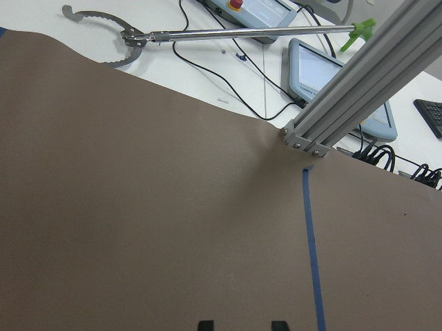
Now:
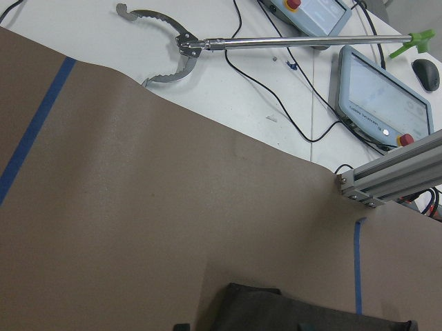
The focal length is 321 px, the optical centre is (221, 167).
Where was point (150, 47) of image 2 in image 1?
[97, 42]
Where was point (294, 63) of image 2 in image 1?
[243, 54]
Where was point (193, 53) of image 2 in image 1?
[138, 44]
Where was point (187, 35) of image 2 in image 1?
[132, 30]
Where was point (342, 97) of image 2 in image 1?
[293, 80]
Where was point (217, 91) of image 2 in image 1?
[166, 77]
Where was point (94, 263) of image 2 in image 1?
[17, 194]
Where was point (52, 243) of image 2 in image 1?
out of view
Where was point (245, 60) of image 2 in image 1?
[194, 53]
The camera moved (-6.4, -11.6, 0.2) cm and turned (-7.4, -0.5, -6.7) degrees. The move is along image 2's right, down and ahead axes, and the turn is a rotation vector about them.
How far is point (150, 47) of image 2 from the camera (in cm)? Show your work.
In image 1: (97, 42)
Lens distortion: small
Without the rotation = (97, 42) rotated by (7.4, 0.5, 6.7) degrees = (111, -23)
Disparity in y = -23 − 47 = -70 px
Pixels from centre = -23 − 167 = -190 px
Depth = (focal length × move down − pixels from centre × move ahead) / disparity = (321 × (-11.6) − (-190) × 0.2) / (-70) = (-3723.6 − (-38)) / (-70) = -3685.6 / (-70) = 52.7 cm
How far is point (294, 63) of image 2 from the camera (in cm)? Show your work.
In image 1: (243, 54)
Lens distortion: small
Without the rotation = (243, 54) rotated by (7.4, 0.5, 6.7) degrees = (263, 9)
Disparity in y = 9 − 63 = -54 px
Pixels from centre = 9 − 167 = -158 px
Depth = (focal length × move down − pixels from centre × move ahead) / disparity = (321 × (-11.6) − (-158) × 0.2) / (-54) = (-3723.6 − (-31.6)) / (-54) = -3692 / (-54) = 68.4 cm
